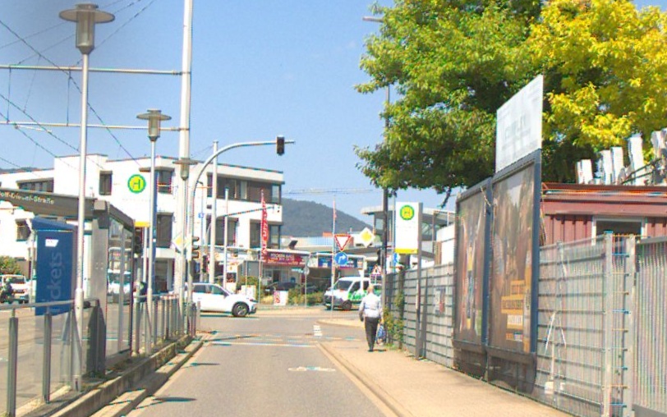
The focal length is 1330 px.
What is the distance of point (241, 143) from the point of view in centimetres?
4468

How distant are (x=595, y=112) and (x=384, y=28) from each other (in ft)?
22.6

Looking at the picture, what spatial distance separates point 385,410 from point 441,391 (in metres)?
2.41

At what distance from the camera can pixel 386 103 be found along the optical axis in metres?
35.1

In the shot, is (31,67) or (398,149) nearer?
(398,149)

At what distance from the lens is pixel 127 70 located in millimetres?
38386

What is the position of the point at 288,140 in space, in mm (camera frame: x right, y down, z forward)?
(-1519, -2159, 44714)

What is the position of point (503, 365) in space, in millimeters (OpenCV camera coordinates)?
(2699, 2382, 21064)

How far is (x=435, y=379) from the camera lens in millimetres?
22486

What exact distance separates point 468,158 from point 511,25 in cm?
340

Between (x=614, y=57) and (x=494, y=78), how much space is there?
10.6ft

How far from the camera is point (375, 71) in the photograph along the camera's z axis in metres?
37.0

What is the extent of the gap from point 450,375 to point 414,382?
1.94 metres

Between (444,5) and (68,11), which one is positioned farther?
(444,5)

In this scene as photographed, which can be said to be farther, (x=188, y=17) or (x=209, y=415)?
(x=188, y=17)

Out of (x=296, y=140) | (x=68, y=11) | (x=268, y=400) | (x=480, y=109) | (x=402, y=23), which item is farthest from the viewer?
(x=296, y=140)

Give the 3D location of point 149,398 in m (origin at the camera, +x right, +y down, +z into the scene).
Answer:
(-2.69, 2.66, 19.32)

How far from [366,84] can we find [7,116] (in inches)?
405

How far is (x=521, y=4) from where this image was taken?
37541 millimetres

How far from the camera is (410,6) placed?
37.4 meters

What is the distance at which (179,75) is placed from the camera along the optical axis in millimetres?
38580

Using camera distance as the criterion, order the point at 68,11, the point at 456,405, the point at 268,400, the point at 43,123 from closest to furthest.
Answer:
the point at 68,11, the point at 456,405, the point at 268,400, the point at 43,123

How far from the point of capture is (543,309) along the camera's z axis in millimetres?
18349
